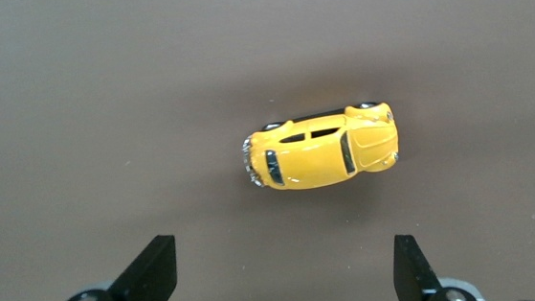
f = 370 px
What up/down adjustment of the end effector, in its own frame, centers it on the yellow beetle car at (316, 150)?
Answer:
You'd move 24 mm up.
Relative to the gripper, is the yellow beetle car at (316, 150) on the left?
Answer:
No
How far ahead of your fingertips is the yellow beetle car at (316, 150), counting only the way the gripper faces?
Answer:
About 76 mm along the axis.
